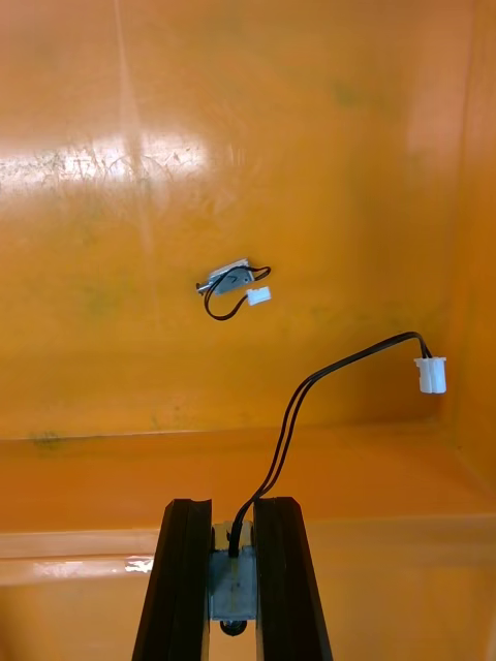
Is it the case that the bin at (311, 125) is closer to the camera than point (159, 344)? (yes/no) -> Yes.
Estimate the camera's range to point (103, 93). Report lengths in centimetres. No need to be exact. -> 18 cm.
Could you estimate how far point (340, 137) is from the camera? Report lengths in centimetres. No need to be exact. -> 19 cm.
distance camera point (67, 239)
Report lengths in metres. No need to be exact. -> 0.20 m.
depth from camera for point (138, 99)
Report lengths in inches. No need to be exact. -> 7 in.
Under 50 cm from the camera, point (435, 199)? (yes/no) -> Yes.
